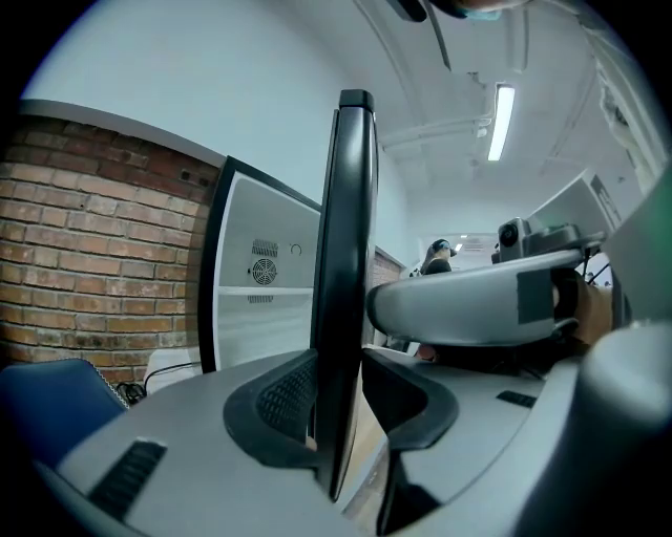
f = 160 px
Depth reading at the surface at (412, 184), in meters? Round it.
2.8 metres from the camera.
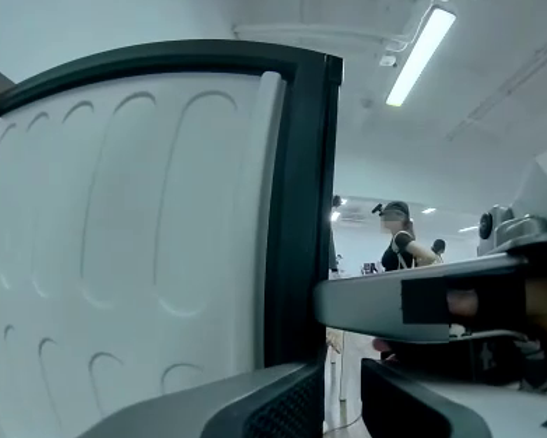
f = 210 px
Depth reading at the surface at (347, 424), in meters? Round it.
1.1 metres from the camera.
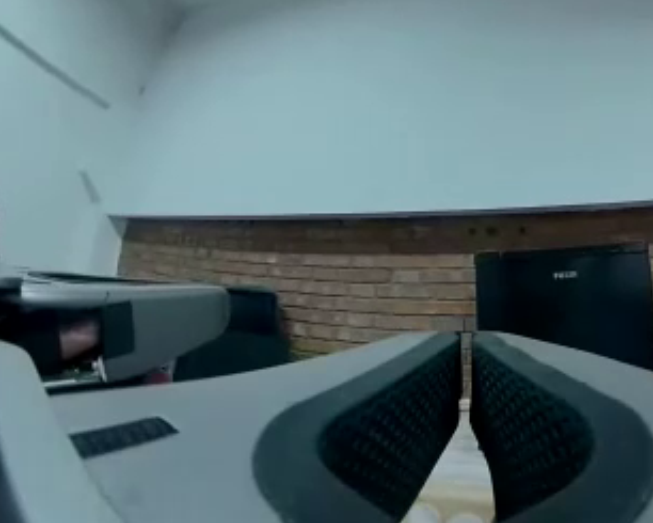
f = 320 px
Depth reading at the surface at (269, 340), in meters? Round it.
1.4 metres from the camera.
